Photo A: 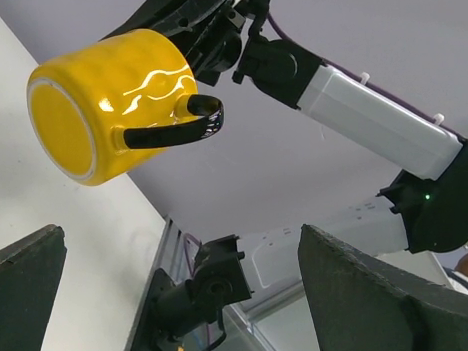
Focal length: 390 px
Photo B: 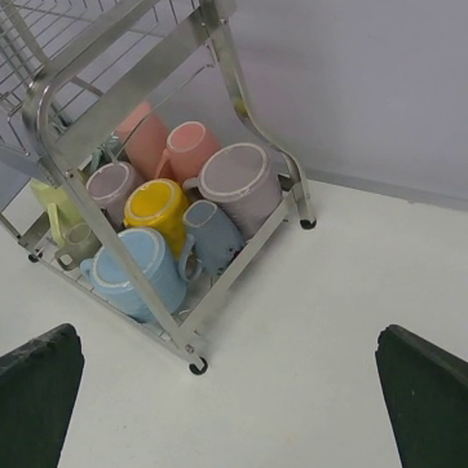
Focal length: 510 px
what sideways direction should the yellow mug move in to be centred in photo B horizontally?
Right.

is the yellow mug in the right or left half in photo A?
Left.

